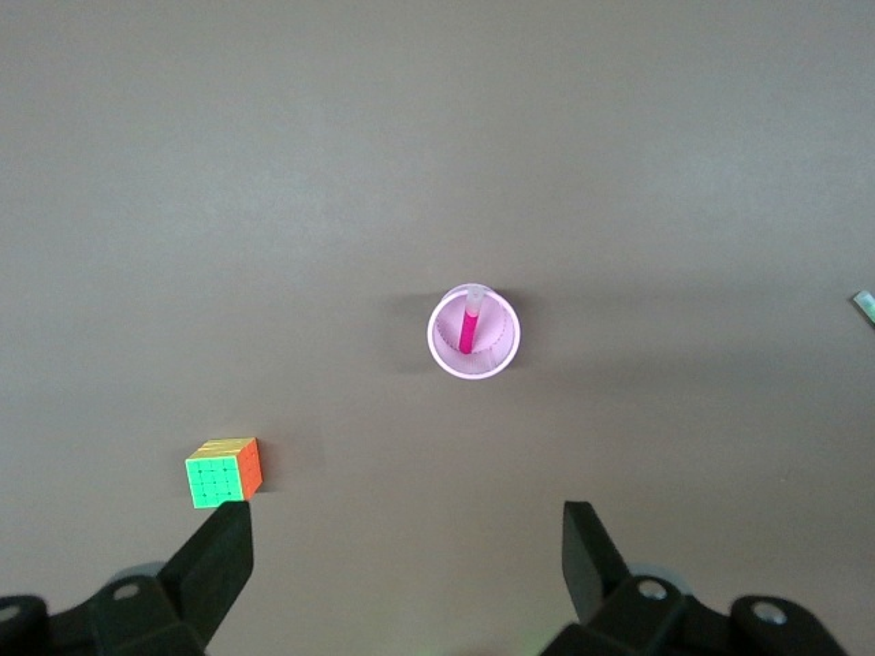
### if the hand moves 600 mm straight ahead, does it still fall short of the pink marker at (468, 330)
no

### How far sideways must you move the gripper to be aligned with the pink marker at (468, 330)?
right: 38 mm

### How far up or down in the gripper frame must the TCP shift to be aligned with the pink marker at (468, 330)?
up: 31 mm

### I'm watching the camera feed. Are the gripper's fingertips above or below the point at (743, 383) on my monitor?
below

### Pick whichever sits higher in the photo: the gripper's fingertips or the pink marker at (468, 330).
the pink marker at (468, 330)

